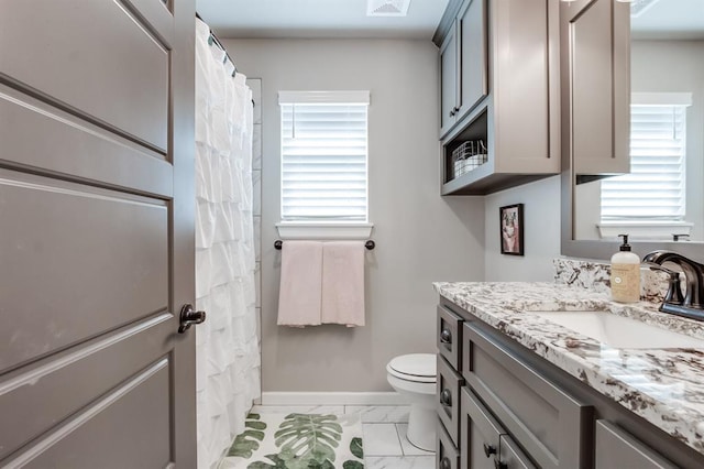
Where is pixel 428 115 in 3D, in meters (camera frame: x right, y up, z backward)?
(0.52, 0.81, -2.32)

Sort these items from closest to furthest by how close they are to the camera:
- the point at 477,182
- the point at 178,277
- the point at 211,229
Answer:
the point at 178,277, the point at 211,229, the point at 477,182

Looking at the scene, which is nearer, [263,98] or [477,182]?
[477,182]

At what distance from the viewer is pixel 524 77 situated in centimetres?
145

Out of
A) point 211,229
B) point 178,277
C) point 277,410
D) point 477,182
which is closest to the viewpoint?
point 178,277

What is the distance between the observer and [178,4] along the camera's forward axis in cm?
99

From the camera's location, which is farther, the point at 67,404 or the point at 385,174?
the point at 385,174

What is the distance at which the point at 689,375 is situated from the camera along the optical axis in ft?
1.71

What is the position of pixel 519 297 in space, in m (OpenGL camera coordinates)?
(0.55, -0.21, -1.12)

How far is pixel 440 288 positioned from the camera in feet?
4.38

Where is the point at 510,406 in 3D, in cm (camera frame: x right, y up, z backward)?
(37, -41, -81)

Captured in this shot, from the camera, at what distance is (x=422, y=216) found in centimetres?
233

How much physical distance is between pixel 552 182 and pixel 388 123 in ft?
3.70

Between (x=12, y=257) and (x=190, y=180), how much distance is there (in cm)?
62

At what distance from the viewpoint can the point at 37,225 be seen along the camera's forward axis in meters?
0.53

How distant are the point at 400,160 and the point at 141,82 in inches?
68.3

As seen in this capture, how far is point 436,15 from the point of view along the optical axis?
6.73 ft

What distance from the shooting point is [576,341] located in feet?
2.18

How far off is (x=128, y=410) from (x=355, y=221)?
1.72 meters

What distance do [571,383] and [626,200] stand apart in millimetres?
862

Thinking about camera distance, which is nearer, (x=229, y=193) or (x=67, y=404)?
(x=67, y=404)

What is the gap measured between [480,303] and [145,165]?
977 mm

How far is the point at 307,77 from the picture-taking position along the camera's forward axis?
2289 millimetres
